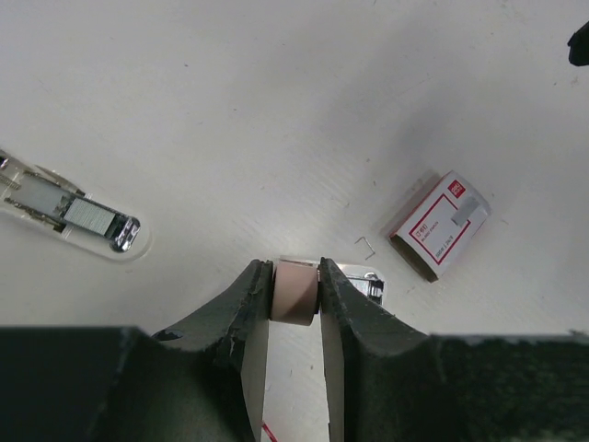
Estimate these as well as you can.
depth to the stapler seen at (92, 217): 0.171 m
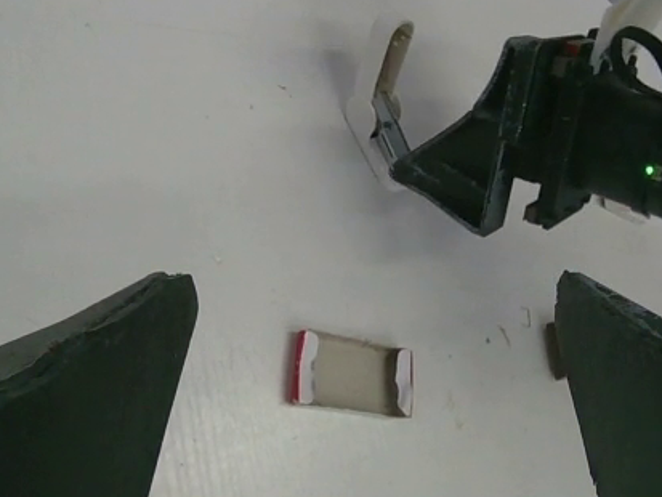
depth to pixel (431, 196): 0.352 m
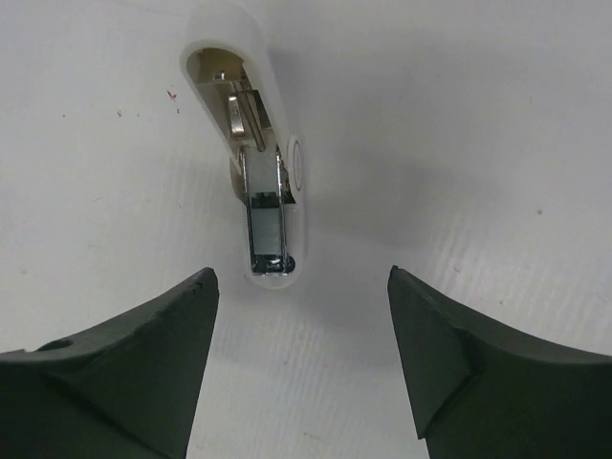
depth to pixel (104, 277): 0.185 m
